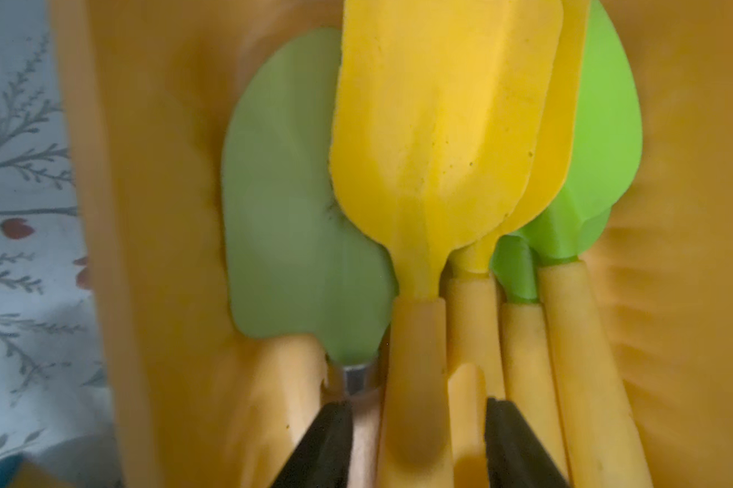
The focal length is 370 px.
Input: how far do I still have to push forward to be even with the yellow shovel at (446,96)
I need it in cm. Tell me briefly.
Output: 4.9 cm or so.
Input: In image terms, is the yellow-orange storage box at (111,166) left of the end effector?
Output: Yes
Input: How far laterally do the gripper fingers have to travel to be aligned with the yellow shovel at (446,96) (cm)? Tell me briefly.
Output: 1.0 cm right, more or less.
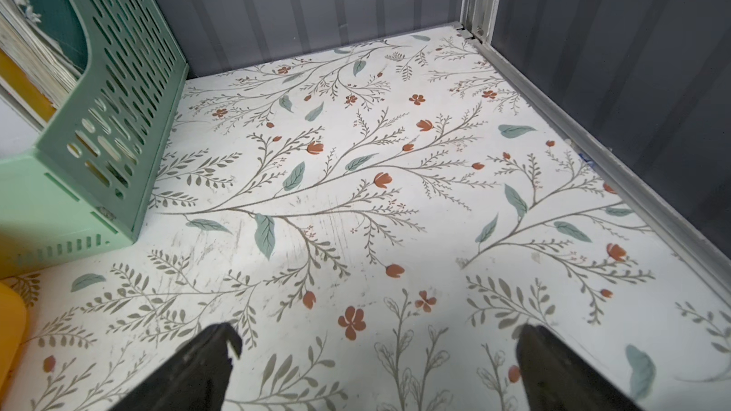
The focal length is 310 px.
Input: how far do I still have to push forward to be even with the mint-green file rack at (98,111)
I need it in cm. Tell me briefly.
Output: 15.2 cm or so.
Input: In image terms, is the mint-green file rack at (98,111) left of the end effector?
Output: Yes
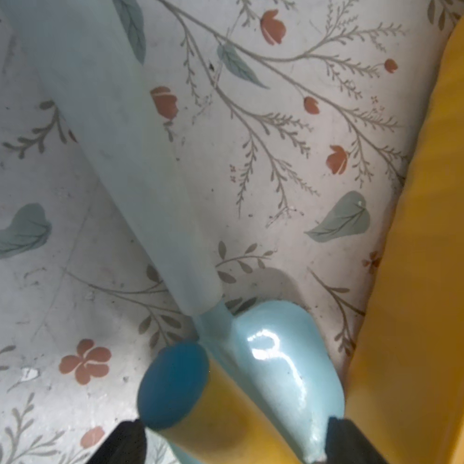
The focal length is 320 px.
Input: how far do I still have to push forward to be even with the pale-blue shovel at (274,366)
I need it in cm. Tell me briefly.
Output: 3.4 cm or so.
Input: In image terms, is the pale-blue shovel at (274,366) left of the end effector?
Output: No
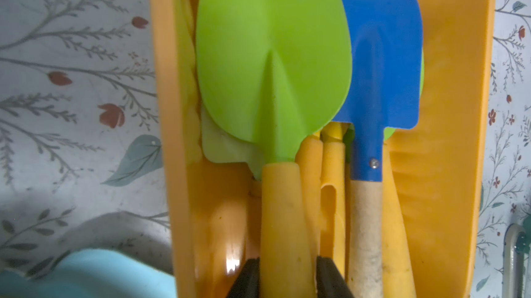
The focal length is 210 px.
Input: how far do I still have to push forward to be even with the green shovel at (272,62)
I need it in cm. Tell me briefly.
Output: 3.5 cm or so.
